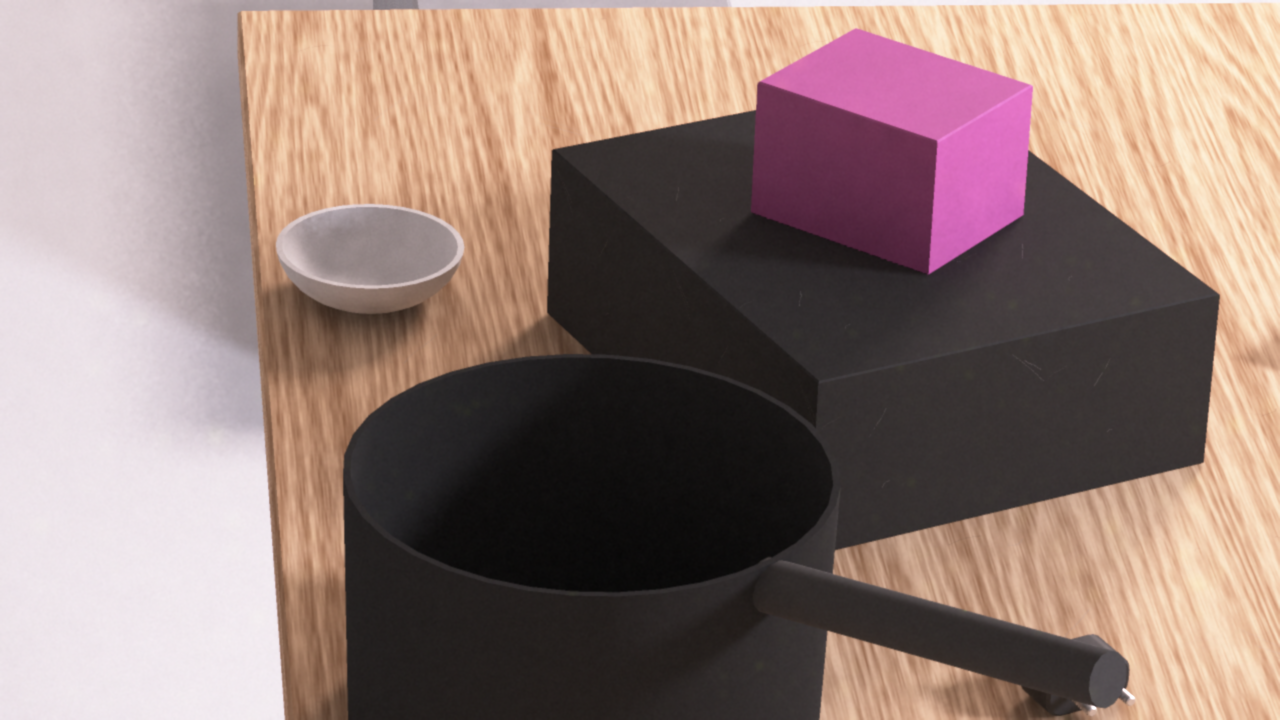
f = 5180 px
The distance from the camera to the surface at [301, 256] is 8 feet.
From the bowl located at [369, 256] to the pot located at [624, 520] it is 1 foot.
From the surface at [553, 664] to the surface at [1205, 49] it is 3 feet.
